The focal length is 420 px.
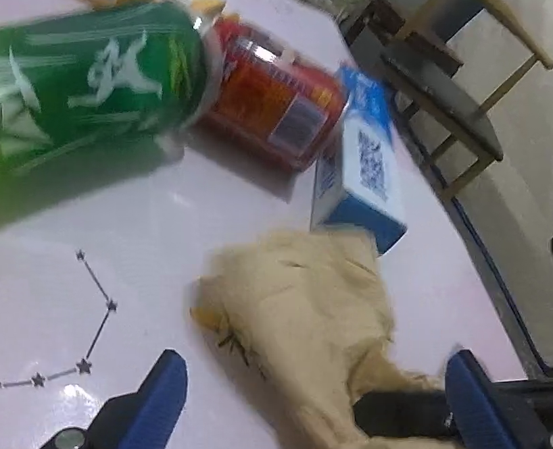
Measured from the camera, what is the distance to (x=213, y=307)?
171 millimetres

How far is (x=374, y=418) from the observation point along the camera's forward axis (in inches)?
5.62

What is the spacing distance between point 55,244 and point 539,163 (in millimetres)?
1622

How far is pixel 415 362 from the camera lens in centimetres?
21.5

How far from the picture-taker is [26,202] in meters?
0.152

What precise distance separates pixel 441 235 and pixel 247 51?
221mm

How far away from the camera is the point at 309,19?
1.615ft

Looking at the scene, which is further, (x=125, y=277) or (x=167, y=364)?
(x=125, y=277)

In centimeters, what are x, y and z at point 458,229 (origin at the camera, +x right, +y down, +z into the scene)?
(69.1, 1.4, 148.4)

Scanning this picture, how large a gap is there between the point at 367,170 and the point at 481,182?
4.985ft

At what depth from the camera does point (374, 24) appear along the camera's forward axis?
1396 millimetres

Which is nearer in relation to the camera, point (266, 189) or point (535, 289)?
point (266, 189)

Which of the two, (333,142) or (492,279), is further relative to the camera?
(492,279)

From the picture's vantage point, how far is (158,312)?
15.7 centimetres

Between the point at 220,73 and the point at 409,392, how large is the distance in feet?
0.550

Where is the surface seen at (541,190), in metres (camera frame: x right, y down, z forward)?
(0.981, -0.146, 1.331)

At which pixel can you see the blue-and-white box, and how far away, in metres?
(366, 151), 0.250 metres

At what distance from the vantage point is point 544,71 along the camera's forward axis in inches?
52.60
